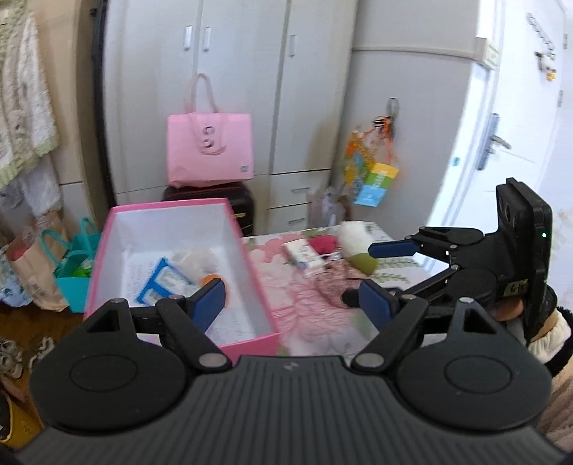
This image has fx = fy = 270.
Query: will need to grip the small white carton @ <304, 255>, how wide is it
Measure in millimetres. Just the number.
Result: 50
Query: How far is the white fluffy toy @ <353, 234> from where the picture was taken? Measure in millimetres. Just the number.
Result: 494
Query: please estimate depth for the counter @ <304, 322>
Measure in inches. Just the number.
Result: 15.3
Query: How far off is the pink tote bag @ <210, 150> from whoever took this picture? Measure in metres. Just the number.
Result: 0.915
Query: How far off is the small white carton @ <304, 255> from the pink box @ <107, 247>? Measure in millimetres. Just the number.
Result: 342
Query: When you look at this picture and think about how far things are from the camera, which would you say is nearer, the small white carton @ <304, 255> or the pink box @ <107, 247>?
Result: pink box
